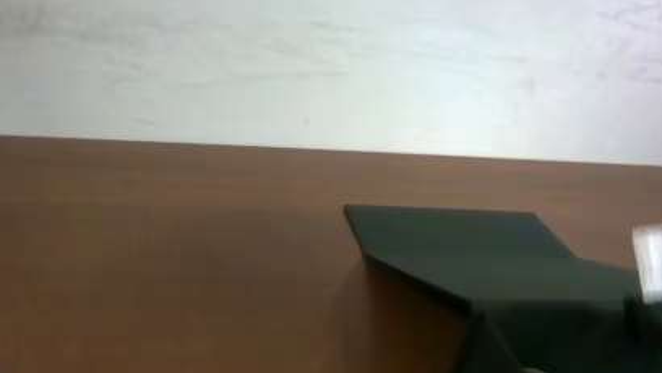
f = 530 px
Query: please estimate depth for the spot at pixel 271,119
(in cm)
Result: 62.7 centimeters.
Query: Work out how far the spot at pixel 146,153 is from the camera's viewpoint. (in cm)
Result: 57.4 centimeters.
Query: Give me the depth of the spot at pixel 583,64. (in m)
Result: 0.688 meters.
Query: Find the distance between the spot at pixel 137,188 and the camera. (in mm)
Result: 499 millimeters.
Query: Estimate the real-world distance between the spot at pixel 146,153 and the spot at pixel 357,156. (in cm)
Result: 25.1 centimeters.
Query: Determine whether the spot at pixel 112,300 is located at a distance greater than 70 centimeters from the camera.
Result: No.
